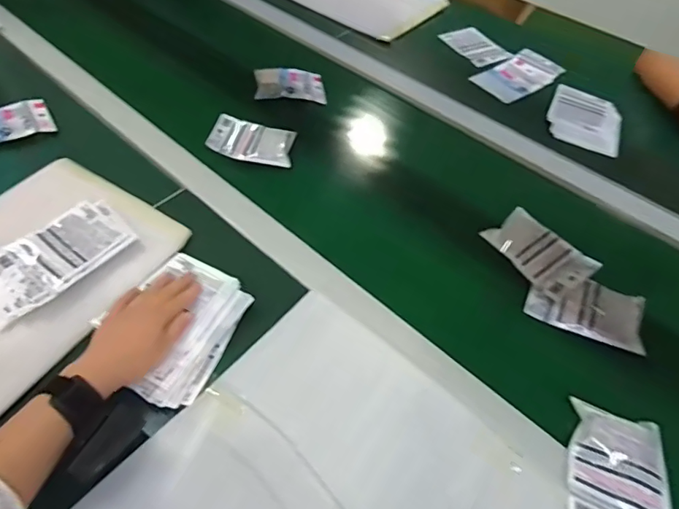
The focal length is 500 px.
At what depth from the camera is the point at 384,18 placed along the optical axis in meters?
1.122

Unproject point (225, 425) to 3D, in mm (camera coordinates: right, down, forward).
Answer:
(-121, 178, 548)

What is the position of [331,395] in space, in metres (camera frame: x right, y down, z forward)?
(-0.011, 0.156, 0.589)

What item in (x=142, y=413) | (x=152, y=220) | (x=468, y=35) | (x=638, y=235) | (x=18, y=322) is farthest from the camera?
(x=468, y=35)

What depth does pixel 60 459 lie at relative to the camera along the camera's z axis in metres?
0.465

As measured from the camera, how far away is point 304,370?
0.597m

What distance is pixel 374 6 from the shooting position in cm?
111.8

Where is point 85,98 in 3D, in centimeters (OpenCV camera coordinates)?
(-56.1, -34.5, 104.8)

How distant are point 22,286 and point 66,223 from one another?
0.100 metres

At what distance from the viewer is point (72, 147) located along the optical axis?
78.3 centimetres

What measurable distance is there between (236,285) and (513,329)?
1.461 feet

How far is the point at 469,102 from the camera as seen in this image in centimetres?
94.5

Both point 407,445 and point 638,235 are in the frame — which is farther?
point 638,235

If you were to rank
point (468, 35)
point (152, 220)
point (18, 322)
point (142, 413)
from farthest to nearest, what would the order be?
point (468, 35) → point (152, 220) → point (18, 322) → point (142, 413)

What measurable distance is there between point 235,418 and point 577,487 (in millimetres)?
350

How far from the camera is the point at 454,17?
3.754ft

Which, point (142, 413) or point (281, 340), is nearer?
point (142, 413)

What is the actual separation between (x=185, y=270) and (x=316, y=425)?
248 mm

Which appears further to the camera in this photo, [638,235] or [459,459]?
[638,235]

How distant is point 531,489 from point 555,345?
0.305 m

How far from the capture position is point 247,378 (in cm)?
57.6

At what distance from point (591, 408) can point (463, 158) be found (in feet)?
1.350

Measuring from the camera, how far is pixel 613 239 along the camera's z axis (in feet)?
2.499
